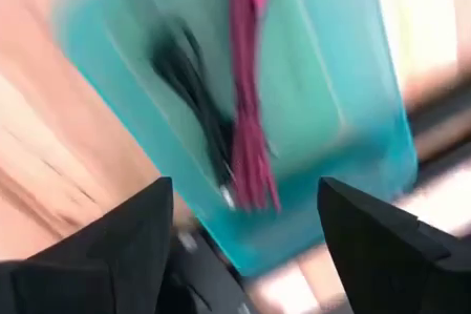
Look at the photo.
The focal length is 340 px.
**How far sideways must you move the gripper to be aligned with the teal bin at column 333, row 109?**
Right by 74 mm.

**what's the forward distance to the teal bin from the fingertips along the tool axis**
147 mm.

